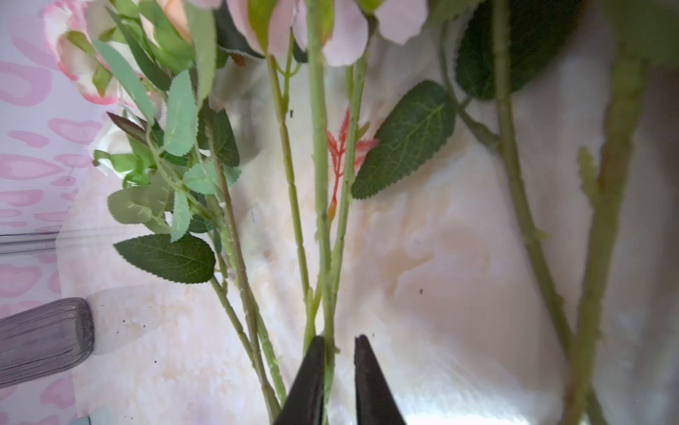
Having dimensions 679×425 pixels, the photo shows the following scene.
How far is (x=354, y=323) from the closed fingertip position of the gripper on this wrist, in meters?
0.027

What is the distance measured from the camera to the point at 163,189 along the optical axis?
0.180m

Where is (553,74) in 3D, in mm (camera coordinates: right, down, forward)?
(68, -41, 75)

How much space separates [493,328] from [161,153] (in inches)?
7.05

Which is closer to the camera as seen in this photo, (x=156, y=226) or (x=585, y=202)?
(x=585, y=202)

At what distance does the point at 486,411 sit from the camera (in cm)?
9.0

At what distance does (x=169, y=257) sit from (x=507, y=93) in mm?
188

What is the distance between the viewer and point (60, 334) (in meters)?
0.347

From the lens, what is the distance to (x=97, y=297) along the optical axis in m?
0.363

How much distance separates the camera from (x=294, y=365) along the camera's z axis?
143mm

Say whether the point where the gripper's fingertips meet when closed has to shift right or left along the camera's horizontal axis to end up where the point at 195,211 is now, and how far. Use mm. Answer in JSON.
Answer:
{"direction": "left", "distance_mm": 84}

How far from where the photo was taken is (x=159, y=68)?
12.5cm

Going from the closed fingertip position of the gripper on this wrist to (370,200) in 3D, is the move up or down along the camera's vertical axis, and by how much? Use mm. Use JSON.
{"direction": "up", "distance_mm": 56}

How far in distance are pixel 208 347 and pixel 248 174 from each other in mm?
140

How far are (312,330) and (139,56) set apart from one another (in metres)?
0.160

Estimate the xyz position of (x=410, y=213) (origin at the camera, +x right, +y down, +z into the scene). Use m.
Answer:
(0.032, 0.000, 0.102)

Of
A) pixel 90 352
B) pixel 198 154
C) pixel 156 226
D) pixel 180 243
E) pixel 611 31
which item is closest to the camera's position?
pixel 611 31

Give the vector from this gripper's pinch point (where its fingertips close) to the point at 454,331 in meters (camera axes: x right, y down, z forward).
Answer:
(0.048, -0.007, 0.000)

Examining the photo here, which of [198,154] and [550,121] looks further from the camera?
[198,154]

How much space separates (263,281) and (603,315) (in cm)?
15.4

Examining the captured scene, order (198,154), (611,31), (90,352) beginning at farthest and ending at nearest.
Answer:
(90,352) > (198,154) > (611,31)

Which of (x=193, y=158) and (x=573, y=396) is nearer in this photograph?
(x=573, y=396)

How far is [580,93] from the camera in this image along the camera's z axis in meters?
0.072

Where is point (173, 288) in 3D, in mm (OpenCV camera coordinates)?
(-155, 66, 225)

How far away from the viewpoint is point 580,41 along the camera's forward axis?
0.071m

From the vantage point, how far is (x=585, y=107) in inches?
2.81

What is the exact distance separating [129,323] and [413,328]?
0.352 m
